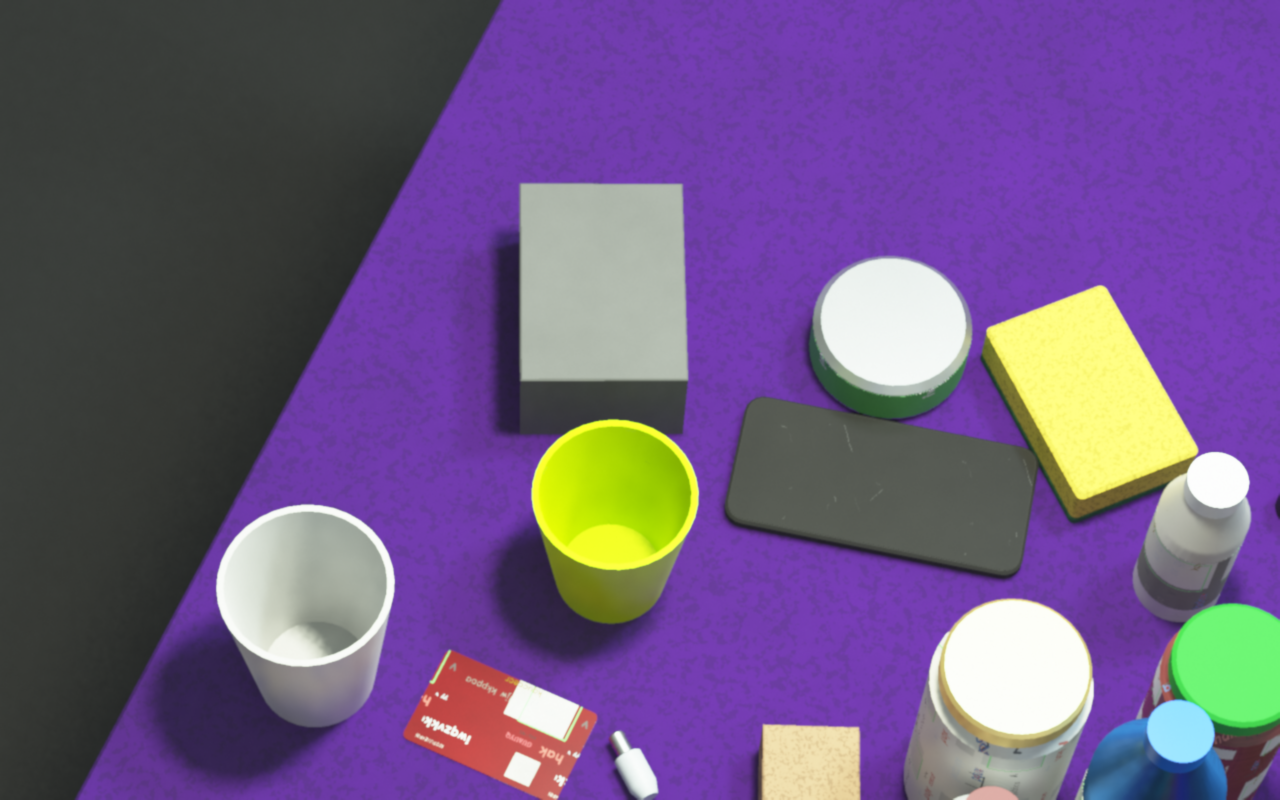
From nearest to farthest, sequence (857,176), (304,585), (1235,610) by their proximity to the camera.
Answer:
(1235,610) → (304,585) → (857,176)

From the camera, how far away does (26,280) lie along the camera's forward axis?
289.2cm

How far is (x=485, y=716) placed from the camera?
177.0cm

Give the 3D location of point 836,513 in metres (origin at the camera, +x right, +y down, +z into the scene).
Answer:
(0.103, 0.060, 1.822)

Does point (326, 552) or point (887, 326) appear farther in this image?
point (887, 326)

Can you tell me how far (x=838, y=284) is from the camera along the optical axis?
6.088ft

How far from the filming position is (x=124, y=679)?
272.8cm

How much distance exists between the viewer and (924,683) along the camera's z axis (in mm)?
1788

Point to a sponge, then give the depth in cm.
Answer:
(1087, 404), 183.0 cm

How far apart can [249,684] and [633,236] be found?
0.31 meters

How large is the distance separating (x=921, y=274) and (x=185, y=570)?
106.8cm

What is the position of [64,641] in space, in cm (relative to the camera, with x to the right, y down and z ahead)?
(-45.5, 19.1, 274.2)

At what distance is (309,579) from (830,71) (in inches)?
17.35

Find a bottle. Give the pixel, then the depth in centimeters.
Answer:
[1193, 539], 173.1 centimeters

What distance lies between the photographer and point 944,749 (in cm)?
165.9

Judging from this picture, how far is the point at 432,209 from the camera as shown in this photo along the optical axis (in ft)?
6.26

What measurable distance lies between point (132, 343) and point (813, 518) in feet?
3.84

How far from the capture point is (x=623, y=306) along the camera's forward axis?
71.40 inches

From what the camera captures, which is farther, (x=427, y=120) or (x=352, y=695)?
(x=427, y=120)
